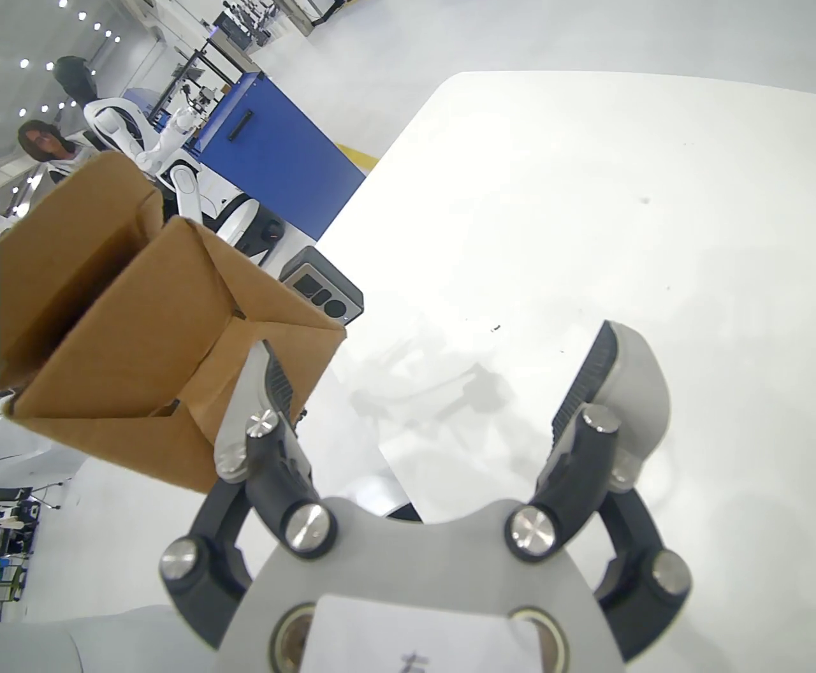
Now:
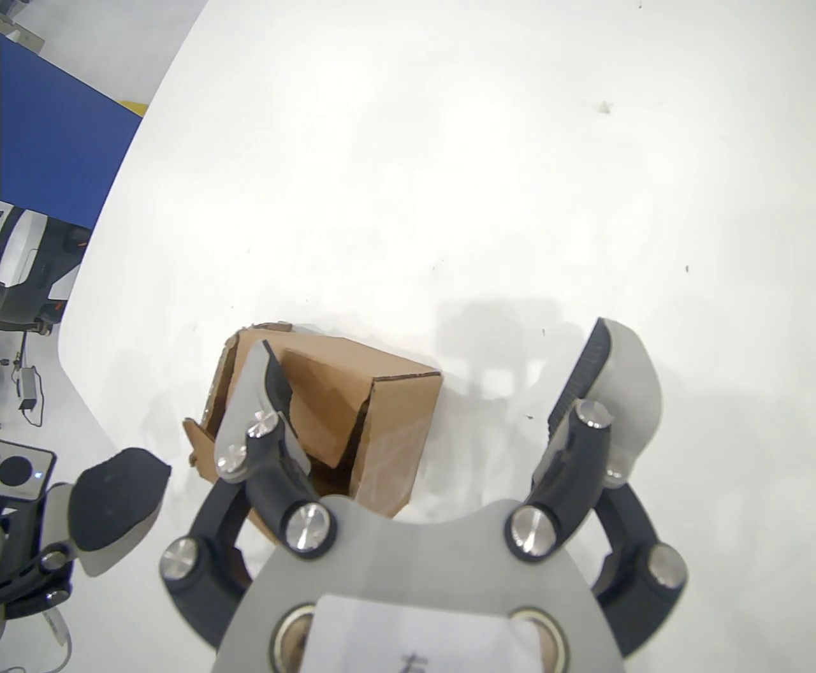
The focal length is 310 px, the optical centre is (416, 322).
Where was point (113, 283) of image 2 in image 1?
[333, 256]
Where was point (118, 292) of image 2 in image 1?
[335, 261]
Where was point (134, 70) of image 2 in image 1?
[335, 119]
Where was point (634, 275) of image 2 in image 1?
[635, 288]
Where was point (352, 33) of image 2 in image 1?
[511, 141]
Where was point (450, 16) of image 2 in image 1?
[570, 140]
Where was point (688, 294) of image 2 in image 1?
[663, 301]
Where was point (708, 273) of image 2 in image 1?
[677, 292]
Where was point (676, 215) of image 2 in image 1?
[667, 261]
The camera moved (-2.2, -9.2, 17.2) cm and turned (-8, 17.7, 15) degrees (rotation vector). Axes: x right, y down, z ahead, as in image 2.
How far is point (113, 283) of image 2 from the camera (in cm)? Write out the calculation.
Same point in image 1: (333, 256)
Lens distortion: too large to triangulate
Depth by eye ≈ 32.8 cm
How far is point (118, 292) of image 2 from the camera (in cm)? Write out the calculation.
Same point in image 1: (335, 261)
Lens distortion: too large to triangulate
Depth by eye ≈ 32.2 cm
